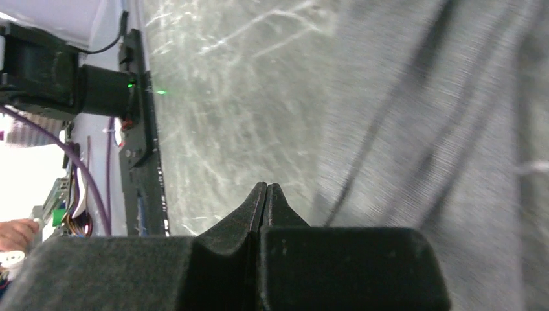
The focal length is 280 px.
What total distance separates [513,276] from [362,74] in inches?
3.97

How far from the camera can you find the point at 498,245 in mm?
103

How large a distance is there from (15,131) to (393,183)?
33.07 inches

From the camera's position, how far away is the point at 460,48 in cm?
11.0

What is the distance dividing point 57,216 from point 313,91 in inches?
31.05

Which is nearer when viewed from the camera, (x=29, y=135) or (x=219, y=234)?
(x=219, y=234)

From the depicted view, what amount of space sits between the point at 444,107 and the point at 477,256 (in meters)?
0.059

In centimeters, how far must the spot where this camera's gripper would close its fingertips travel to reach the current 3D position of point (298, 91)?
7.9

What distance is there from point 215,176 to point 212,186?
1.0 cm

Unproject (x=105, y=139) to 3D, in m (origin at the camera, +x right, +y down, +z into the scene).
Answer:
(-0.309, -0.026, 0.495)

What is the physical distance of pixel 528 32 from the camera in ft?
0.366

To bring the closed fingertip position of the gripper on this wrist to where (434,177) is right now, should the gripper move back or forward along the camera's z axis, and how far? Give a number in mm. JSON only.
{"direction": "back", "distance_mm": 35}

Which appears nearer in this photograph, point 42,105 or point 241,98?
point 241,98

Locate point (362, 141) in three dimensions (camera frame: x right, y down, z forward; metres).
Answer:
(0.038, -0.006, 0.131)

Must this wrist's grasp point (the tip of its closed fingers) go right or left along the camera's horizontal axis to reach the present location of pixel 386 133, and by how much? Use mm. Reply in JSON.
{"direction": "right", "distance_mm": 53}

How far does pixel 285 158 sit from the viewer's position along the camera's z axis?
198 millimetres

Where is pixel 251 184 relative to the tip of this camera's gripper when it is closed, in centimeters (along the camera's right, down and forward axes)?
(-1.6, 0.5, 7.3)

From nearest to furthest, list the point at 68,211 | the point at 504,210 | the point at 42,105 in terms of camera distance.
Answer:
the point at 504,210, the point at 42,105, the point at 68,211

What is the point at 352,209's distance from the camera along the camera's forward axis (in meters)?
0.131

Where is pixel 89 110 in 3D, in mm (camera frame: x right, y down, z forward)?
(-241, -55, 351)

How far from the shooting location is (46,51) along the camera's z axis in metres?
0.297

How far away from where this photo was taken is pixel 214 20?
10.75 inches

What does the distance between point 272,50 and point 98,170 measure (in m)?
0.456

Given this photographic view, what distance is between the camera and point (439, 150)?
113 millimetres

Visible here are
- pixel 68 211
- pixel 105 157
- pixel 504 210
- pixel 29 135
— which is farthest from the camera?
pixel 29 135

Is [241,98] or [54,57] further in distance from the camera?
[54,57]

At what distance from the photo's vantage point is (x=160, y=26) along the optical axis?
363mm
